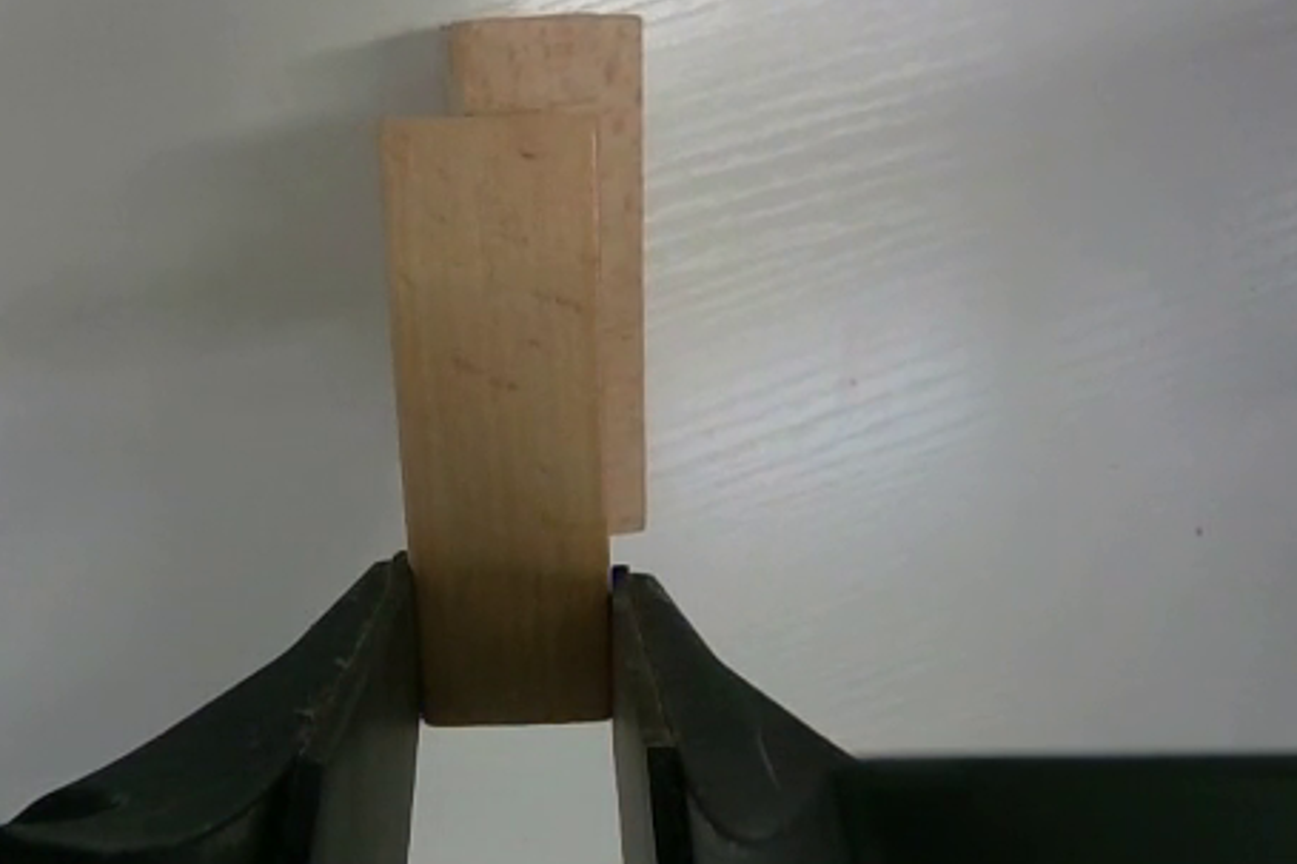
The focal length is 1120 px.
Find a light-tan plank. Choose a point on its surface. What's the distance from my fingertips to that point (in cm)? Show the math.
Where the fingertips would meet: pixel (515, 591), depth ≈ 14.9 cm
Light-tan plank: pixel (488, 195), depth ≈ 12.2 cm
Ahead = object depth − fingertip depth = 12.2 − 14.9 = -2.7 cm
Right of the fingertips ≈ -0.2 cm
Down from the fingertips ≈ -4.7 cm
Distance = √(ahead² + right² + down²) = √((-2.7)² + (-0.2)² + (-4.7)²) = 5.4 cm
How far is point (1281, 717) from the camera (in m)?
0.28
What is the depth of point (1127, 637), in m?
0.26
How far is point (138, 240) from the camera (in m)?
0.20
